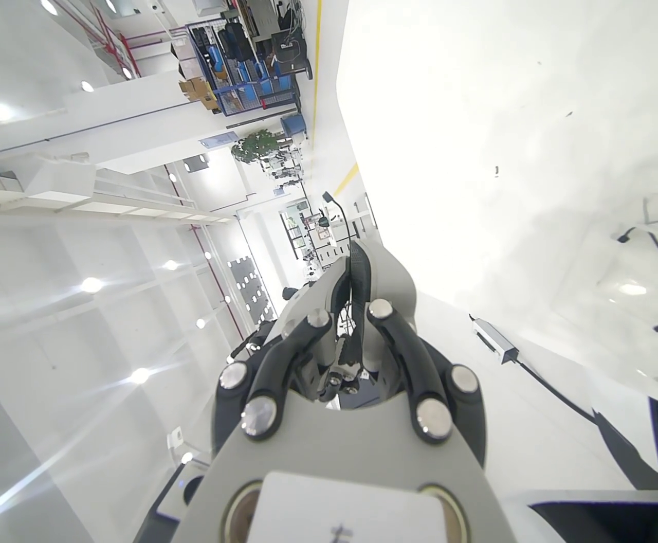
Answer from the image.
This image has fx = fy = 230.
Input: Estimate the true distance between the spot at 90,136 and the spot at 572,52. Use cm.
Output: Approx. 666.2 centimetres
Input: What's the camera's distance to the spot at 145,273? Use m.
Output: Approx. 5.218 metres
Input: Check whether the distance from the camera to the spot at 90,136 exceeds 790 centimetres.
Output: No
